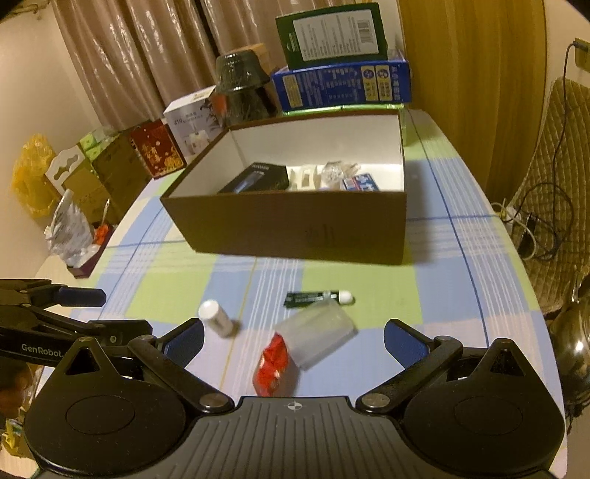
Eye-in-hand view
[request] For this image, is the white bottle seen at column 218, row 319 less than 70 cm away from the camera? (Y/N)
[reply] Y
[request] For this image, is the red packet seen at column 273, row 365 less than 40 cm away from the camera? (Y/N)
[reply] Y
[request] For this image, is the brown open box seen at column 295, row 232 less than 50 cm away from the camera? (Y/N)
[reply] Y
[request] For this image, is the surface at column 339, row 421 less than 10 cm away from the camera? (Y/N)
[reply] Y
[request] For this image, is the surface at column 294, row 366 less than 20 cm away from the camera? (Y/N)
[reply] N
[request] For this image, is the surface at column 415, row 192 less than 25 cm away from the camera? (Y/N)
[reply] N
